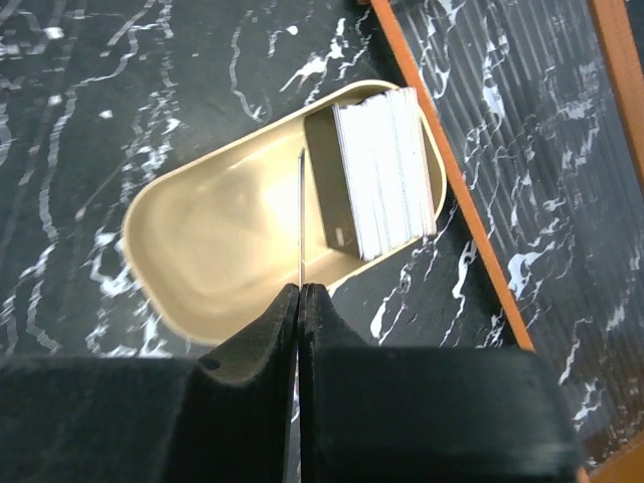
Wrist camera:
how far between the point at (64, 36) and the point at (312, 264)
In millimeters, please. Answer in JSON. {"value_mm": 196}
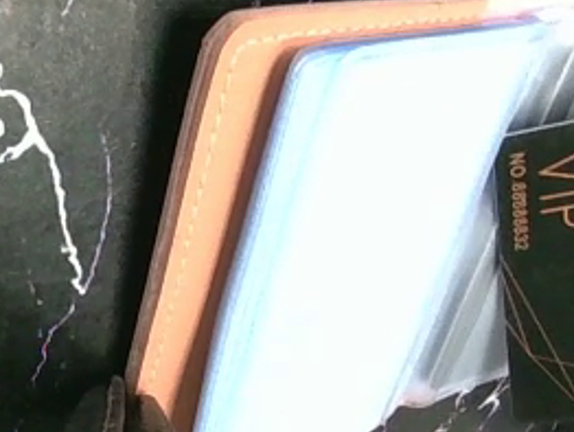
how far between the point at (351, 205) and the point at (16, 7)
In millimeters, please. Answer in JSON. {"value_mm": 69}
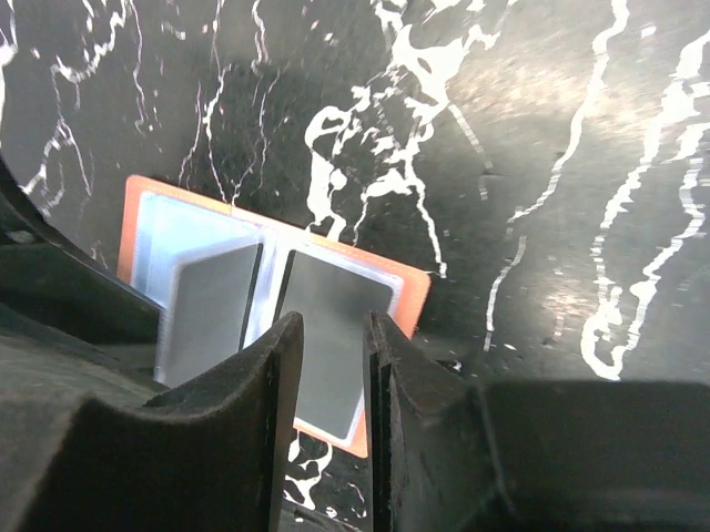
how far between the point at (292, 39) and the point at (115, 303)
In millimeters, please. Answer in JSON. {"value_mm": 133}
